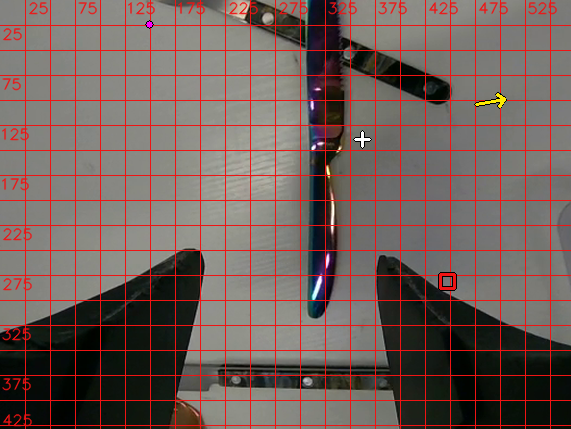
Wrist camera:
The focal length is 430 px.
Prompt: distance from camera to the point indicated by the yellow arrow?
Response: Depth: 221 millimetres.

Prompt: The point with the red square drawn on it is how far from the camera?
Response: Around 245 millimetres.

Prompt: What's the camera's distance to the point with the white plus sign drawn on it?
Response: Its depth is about 237 millimetres.

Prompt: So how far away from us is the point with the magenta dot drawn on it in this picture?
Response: 244 millimetres or so.

